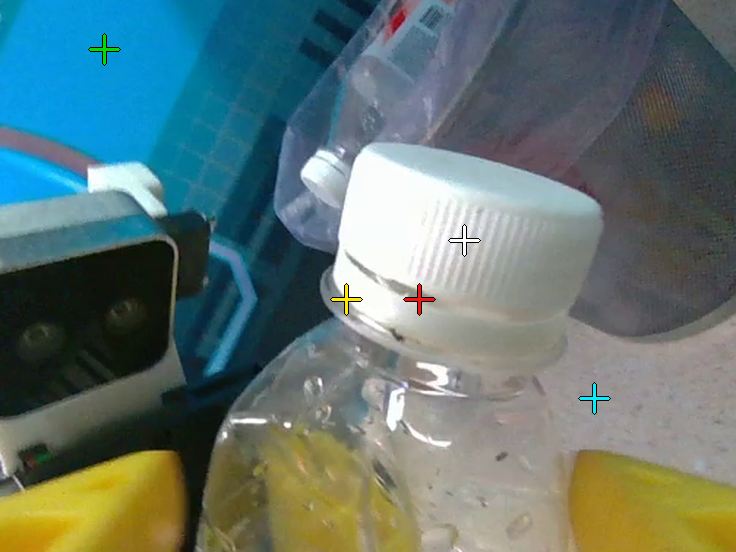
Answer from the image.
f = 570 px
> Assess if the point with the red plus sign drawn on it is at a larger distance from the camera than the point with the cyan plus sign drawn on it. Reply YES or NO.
NO
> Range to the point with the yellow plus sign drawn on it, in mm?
about 89 millimetres
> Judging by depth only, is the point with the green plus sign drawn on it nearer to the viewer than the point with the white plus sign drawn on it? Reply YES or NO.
NO
